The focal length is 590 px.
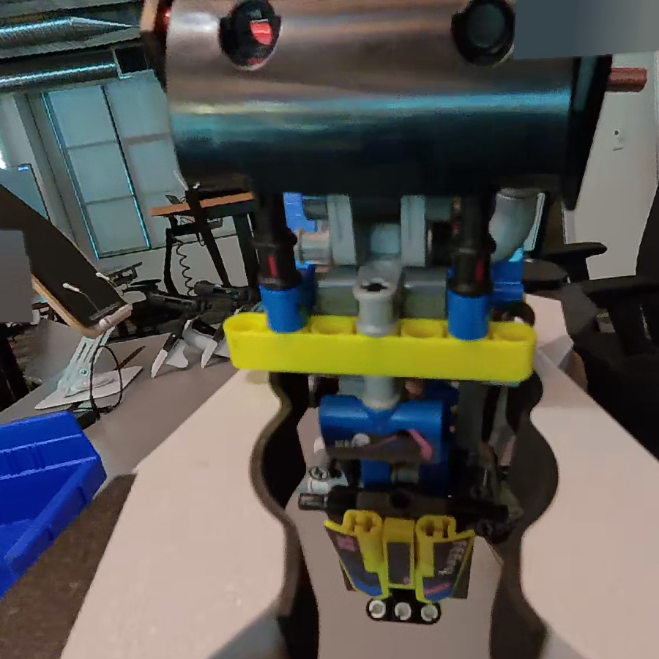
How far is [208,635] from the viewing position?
0.067m

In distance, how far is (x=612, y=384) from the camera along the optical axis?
0.301m

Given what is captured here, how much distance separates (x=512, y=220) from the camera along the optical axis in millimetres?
103

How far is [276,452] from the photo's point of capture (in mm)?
102

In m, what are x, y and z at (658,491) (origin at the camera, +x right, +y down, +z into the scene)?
(0.051, 0.025, 0.082)

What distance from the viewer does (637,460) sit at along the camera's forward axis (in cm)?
8.9

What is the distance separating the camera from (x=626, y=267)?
3.812m

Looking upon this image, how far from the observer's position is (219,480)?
9.3cm

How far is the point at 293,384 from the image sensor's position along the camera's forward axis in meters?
0.123

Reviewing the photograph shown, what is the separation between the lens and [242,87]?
9.1cm

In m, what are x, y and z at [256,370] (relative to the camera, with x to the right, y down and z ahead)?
(-0.014, 0.010, 0.123)

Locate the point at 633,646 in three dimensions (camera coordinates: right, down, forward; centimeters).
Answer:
(3.5, 3.7, 6.0)
